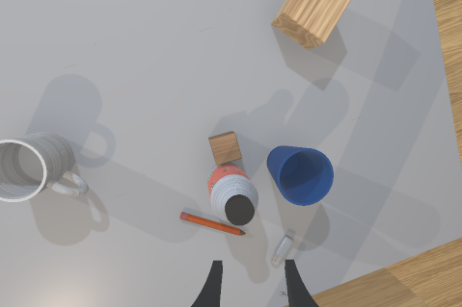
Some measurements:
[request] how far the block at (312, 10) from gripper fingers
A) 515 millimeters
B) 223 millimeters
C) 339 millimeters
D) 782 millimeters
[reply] C) 339 millimeters
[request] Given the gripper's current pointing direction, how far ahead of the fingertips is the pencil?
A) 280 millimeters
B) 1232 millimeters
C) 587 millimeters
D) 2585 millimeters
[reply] A) 280 millimeters
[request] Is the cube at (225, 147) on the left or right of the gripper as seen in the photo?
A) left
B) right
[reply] A) left
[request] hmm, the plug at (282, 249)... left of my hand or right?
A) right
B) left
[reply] A) right
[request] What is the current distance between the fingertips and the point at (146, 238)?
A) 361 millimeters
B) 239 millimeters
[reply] A) 361 millimeters
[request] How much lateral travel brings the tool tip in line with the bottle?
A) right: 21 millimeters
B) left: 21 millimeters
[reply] B) left: 21 millimeters
